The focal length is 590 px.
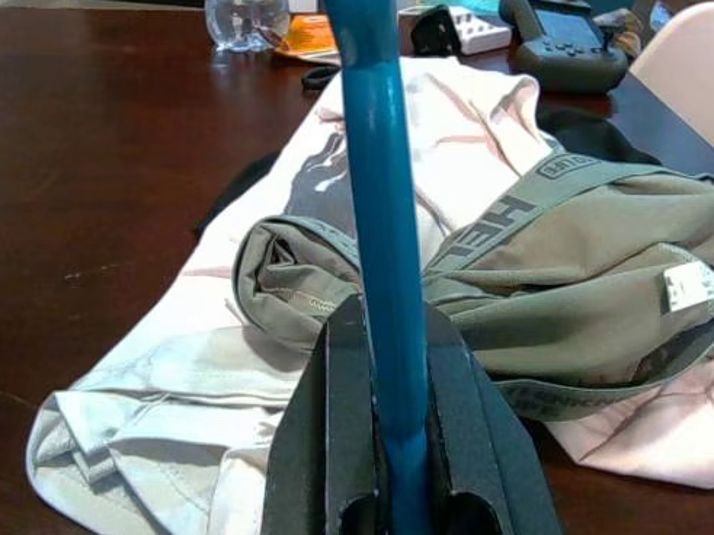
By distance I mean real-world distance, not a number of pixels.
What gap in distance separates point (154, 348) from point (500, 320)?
0.486ft

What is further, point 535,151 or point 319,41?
point 319,41

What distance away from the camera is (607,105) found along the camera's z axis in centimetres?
51.0

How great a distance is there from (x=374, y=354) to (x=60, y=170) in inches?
15.42

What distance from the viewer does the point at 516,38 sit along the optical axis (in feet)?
2.00

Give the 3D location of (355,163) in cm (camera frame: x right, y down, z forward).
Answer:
(0.0, -1.1, 6.1)

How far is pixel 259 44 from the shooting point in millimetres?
571

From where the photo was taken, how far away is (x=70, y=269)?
0.32 meters

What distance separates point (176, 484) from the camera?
0.681 ft

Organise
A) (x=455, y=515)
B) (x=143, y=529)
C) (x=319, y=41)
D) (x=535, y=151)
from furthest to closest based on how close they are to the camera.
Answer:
(x=319, y=41) → (x=535, y=151) → (x=143, y=529) → (x=455, y=515)

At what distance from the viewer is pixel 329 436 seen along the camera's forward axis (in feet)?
0.24

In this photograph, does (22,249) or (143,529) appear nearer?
(143,529)

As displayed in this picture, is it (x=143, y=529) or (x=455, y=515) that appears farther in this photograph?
(x=143, y=529)

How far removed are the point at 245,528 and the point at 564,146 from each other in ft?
1.04

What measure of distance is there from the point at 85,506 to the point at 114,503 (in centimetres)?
1.0

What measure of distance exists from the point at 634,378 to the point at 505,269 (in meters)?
0.06

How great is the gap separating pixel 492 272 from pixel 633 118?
1.094ft

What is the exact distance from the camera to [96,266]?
1.054 feet

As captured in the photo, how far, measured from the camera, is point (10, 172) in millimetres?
389

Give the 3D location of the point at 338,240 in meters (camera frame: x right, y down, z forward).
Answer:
(-0.008, -0.012, 0.264)

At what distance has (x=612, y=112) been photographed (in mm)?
500

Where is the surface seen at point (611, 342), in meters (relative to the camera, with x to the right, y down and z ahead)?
(0.092, 0.027, 0.215)

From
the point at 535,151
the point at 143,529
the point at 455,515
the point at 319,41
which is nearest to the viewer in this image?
the point at 455,515
